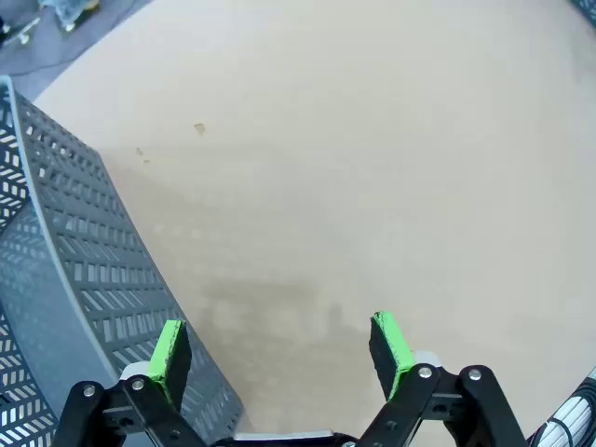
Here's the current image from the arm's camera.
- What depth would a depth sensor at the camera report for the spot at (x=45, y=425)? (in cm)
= 22.0
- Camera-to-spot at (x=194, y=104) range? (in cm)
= 27.5
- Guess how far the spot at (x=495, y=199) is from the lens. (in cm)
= 24.6
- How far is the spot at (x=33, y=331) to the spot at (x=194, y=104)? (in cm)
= 27.6
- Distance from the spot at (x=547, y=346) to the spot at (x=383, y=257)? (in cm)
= 17.9
